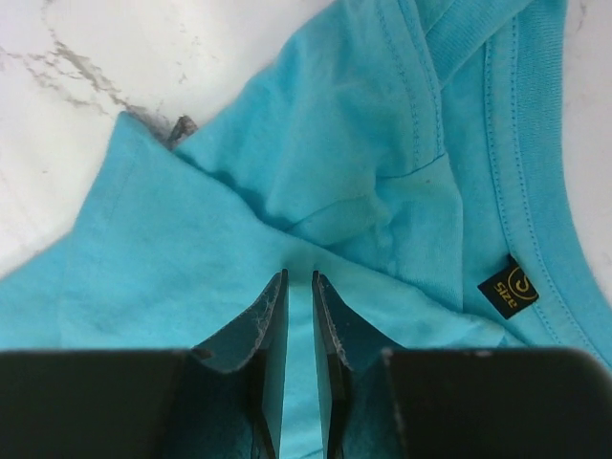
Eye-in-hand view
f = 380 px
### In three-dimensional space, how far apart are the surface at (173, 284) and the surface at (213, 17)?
about 115 mm

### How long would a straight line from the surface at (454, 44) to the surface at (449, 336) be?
about 106 mm

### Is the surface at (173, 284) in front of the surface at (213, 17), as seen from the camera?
no

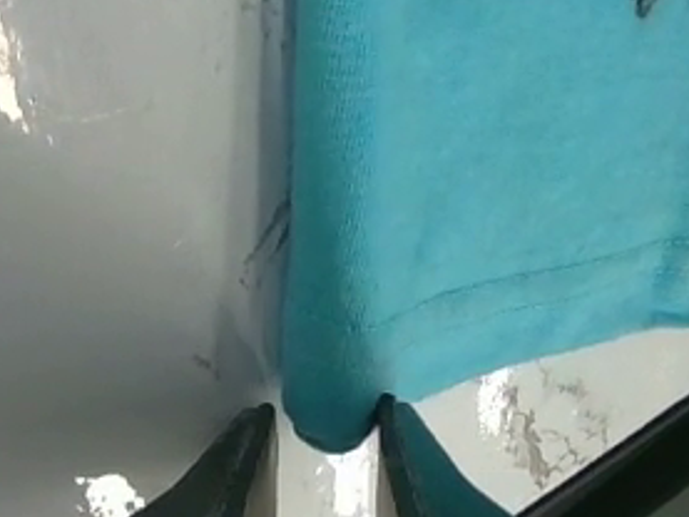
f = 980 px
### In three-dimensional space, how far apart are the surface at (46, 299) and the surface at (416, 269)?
about 57 mm

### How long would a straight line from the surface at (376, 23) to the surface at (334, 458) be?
about 76 mm

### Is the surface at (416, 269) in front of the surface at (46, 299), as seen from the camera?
no

